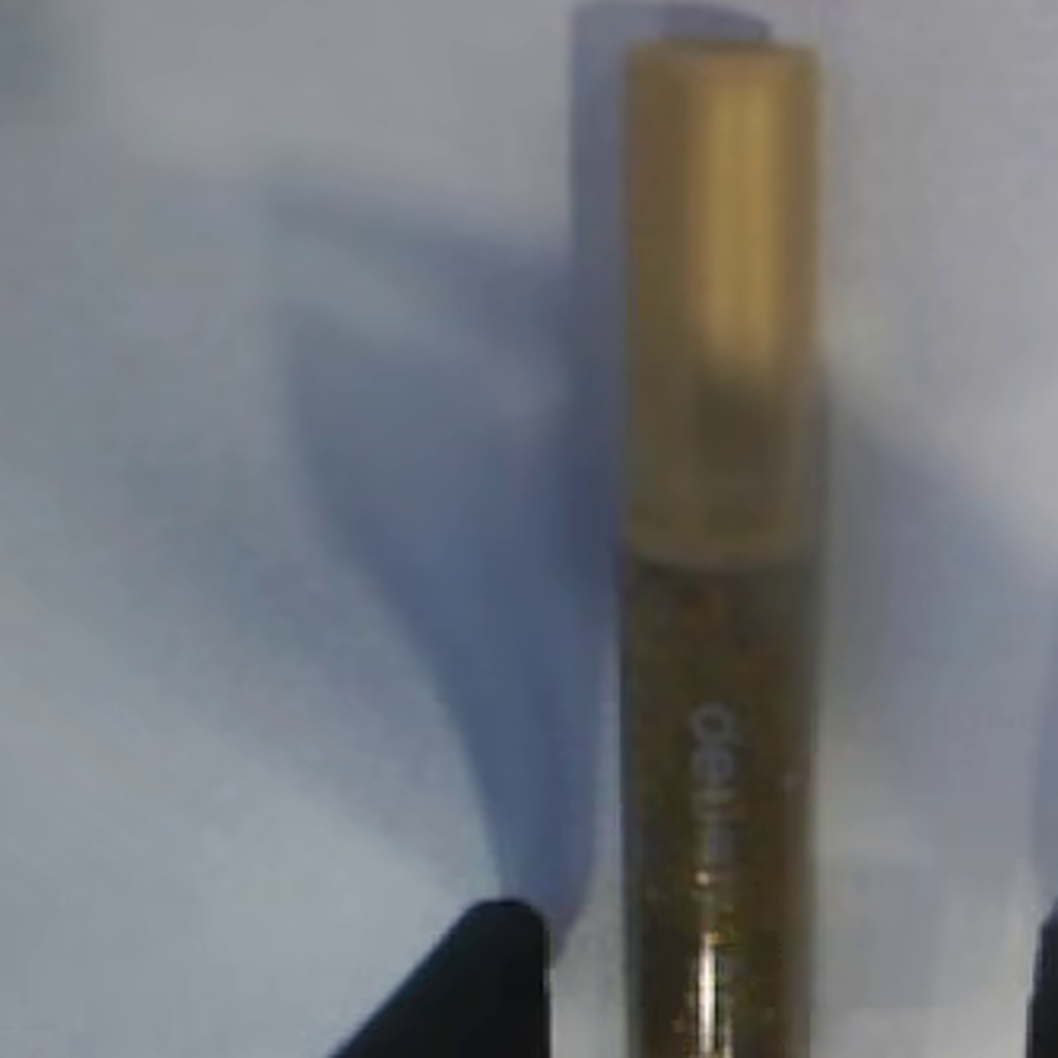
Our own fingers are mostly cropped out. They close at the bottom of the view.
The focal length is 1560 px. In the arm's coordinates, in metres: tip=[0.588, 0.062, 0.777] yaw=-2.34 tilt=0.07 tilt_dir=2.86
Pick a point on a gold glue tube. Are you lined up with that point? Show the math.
Gold glue tube: pixel (719, 112)
Where the gripper would land: (789, 1009)
Offset right in the picture ≈ -0.005 m
Offset up in the picture ≈ 0.066 m
Picture right, in the arm's axes = (cos(yaw), sin(yaw)) = (cos(-2.34), sin(-2.34)) = (-0.696, -0.718)
Picture up, in the arm's axes = (-sin(yaw), cos(yaw)) = (0.718, -0.696)
Move = offset right * picture right + offset up * picture up = -0.005 * (-0.696, -0.718) + 0.066 * (0.718, -0.696) = (0.051, -0.042) m
New position = tip + move = (0.588, 0.062) + (0.051, -0.042) = (0.639, 0.020) m
Distance to move = sqrt(0.051^2 + (-0.042)^2) = 0.066 m
Lined up (within 0.02 m)? 0.066 >= 0.02, so no
